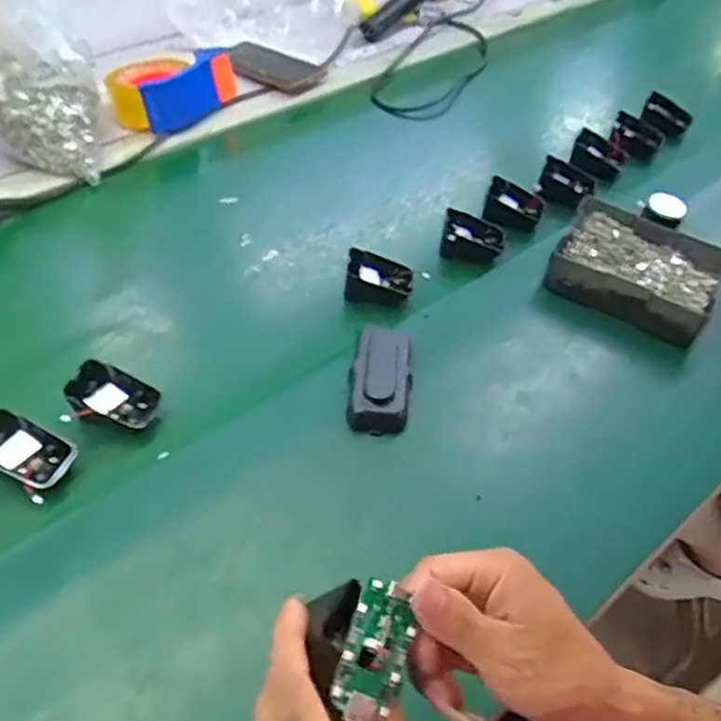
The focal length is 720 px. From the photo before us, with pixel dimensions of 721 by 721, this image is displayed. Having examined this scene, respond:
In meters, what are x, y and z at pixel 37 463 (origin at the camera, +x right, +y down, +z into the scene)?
(-0.244, 0.078, 0.547)

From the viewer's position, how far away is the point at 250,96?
981 millimetres

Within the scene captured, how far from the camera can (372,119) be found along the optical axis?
39.65 inches

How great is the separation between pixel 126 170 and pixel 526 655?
0.74m

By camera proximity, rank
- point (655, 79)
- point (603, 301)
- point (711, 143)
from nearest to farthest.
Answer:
point (603, 301) < point (711, 143) < point (655, 79)

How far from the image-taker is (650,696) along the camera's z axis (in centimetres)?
34.1

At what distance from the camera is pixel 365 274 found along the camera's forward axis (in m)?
0.71

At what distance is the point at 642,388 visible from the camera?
656 millimetres

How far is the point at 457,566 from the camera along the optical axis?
35.3 centimetres

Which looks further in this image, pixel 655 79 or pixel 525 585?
pixel 655 79

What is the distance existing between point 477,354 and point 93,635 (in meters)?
0.39

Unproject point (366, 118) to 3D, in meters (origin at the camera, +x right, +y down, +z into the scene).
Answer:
(0.009, -0.338, 1.011)

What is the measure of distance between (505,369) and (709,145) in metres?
0.53

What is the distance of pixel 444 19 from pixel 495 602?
1.09m

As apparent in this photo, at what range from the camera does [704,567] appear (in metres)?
1.08

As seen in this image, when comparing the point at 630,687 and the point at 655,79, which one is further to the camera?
the point at 655,79

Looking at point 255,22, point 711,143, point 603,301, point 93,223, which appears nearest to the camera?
point 603,301

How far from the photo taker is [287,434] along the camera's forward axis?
62.3cm

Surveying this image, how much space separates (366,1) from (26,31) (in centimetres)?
60.1

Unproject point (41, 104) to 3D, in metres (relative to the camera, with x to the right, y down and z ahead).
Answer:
(-0.346, -0.278, 0.798)

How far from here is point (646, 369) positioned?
67.4cm

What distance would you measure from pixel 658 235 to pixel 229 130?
1.812ft

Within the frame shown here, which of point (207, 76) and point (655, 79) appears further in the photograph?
point (655, 79)
